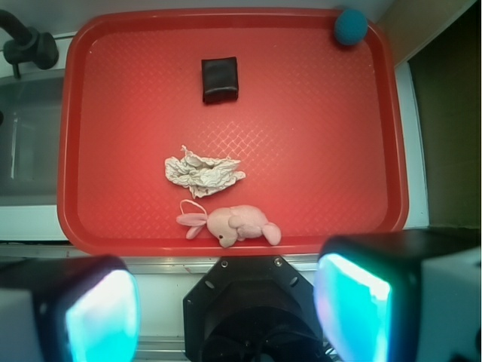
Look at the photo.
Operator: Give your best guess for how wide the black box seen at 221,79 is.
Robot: 4.0 centimeters
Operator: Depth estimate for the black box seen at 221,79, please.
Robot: 28.7 centimeters
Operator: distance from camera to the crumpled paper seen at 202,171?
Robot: 27.8 centimeters
